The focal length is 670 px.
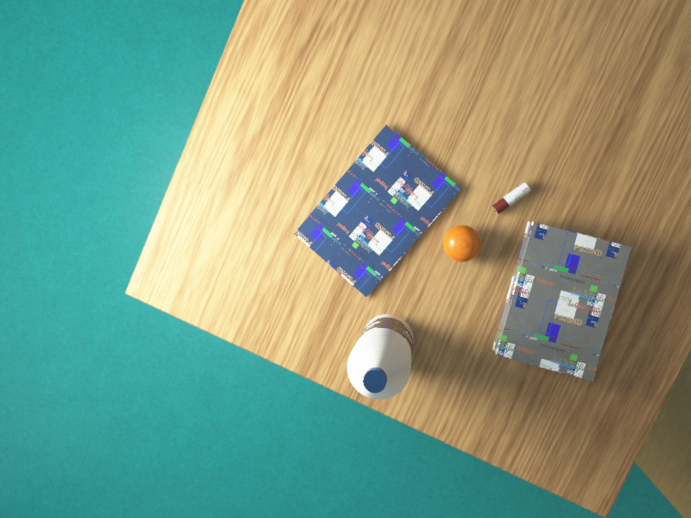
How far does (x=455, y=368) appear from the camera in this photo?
1151mm

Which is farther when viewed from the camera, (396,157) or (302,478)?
(302,478)

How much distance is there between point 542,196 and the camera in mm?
1119

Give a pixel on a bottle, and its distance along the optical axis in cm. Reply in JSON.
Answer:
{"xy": [382, 357], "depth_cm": 89.1}

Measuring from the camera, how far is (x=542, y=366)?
107.7 centimetres

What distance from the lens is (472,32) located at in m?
1.118

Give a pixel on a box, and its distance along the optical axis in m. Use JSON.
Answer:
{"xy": [561, 300], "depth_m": 1.068}

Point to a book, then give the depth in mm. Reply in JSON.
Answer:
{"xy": [377, 211], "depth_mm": 1141}

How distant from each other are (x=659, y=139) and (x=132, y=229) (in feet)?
5.023

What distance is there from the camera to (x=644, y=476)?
6.355 ft

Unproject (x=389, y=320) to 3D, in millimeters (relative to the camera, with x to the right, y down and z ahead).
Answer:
(72, 100, 1085)

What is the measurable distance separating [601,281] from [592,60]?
362mm

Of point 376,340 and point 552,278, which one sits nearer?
point 376,340

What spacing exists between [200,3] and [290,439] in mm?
1347

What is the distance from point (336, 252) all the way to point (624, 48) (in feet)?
1.893

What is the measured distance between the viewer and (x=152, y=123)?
2.051 metres

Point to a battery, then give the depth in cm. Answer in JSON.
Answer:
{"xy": [511, 198], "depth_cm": 110.7}

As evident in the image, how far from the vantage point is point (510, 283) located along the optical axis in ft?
3.701

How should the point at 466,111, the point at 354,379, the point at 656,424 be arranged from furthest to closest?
the point at 656,424 → the point at 466,111 → the point at 354,379

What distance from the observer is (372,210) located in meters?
1.142

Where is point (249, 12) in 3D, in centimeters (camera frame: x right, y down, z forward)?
(-16.6, -42.5, 116.0)
